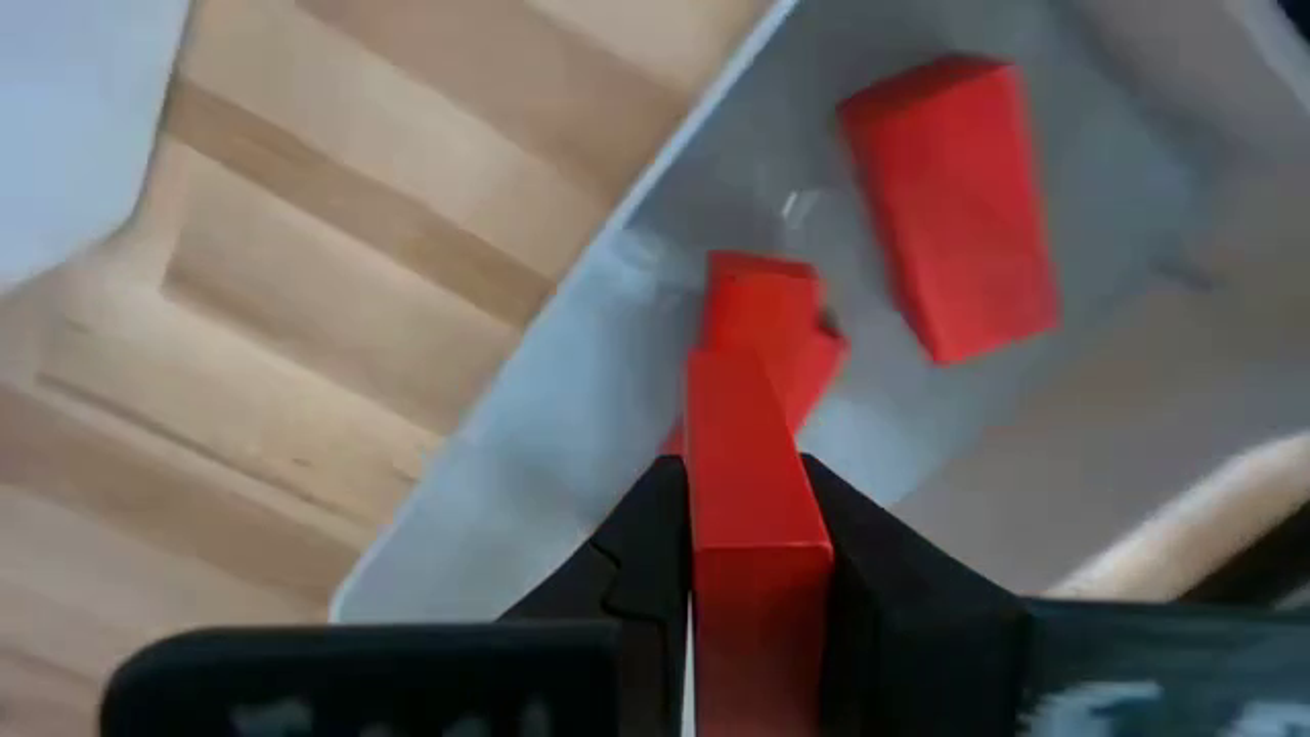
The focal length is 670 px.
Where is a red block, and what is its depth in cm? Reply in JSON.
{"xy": [934, 123], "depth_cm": 13.1}
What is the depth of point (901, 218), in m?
0.141
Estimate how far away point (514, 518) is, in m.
0.215
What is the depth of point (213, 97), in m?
0.156
